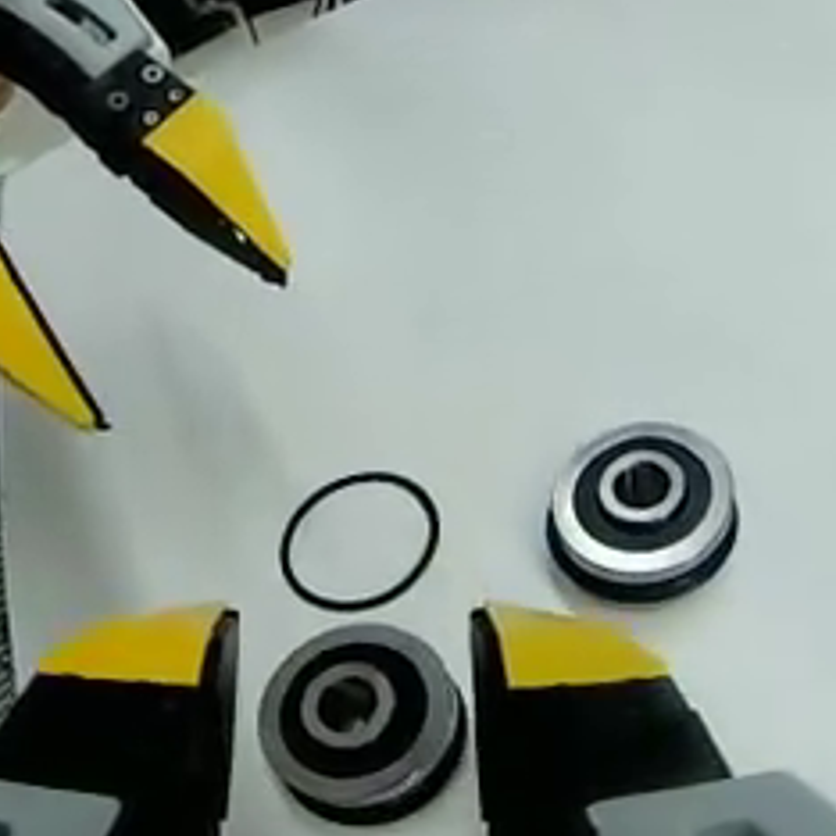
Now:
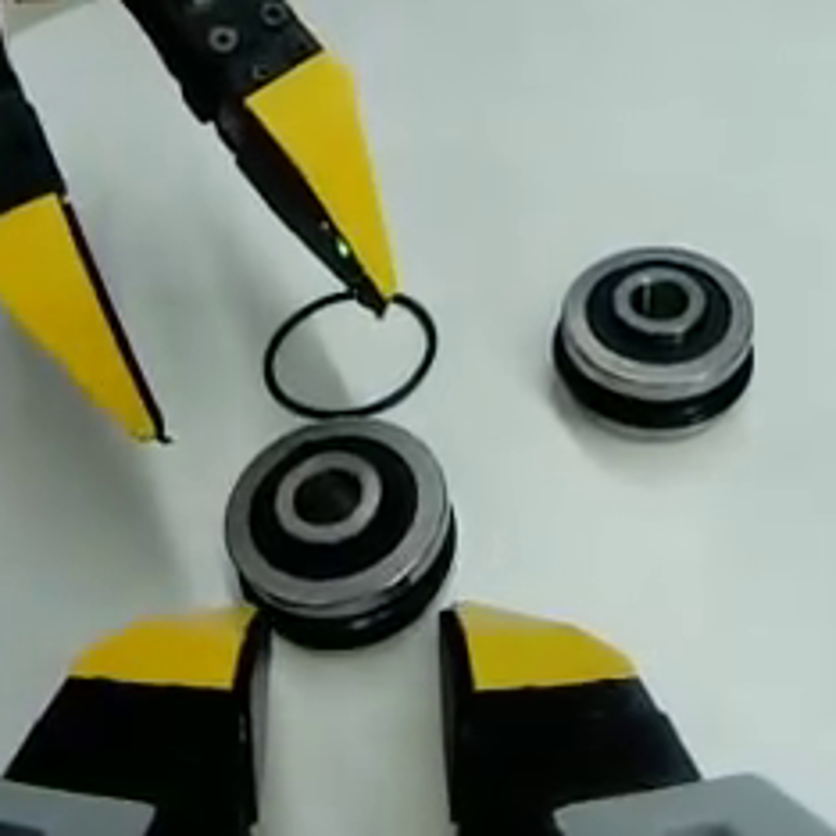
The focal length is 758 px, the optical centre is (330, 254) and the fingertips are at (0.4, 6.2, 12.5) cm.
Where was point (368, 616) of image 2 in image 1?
[394, 802]
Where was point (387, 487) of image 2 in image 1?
[400, 693]
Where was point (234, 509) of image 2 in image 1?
[266, 707]
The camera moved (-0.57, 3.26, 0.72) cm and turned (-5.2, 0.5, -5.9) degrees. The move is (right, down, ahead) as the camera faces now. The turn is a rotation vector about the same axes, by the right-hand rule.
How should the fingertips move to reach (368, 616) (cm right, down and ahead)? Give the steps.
In image 1: (394, 802)
Lens distortion: too large to triangulate
Depth by eye ≈ 11.8 cm
Right of the camera ≈ 0.6 cm
Down from the camera ≈ 6.1 cm
Offset = (right, down, depth) - fingertips = (0.6, 6.1, 11.8) - (0.4, 6.2, 12.5) = (0.2, -0.1, -0.7) cm
Would closing now pinch that exact spot? yes
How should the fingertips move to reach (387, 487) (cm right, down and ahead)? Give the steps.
In image 1: (400, 693)
Lens distortion: too large to triangulate
Depth by eye ≈ 13.1 cm
Right of the camera ≈ 1.0 cm
Down from the camera ≈ 4.2 cm
Offset = (right, down, depth) - fingertips = (1.0, 4.2, 13.1) - (0.4, 6.2, 12.5) = (0.6, -2.0, 0.6) cm
Would closing now pinch that exact spot? no
